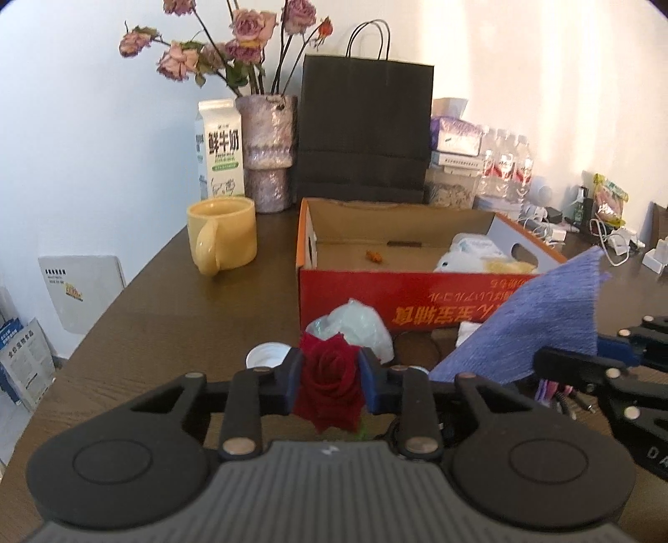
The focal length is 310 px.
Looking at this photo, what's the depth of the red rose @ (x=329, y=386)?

14.1 cm, roughly.

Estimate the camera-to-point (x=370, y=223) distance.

Estimated at 47.6 cm.

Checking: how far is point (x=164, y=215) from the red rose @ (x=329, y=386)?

They're about 76.7 cm apart.

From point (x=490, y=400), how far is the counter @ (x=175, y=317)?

About 31.5 cm apart.

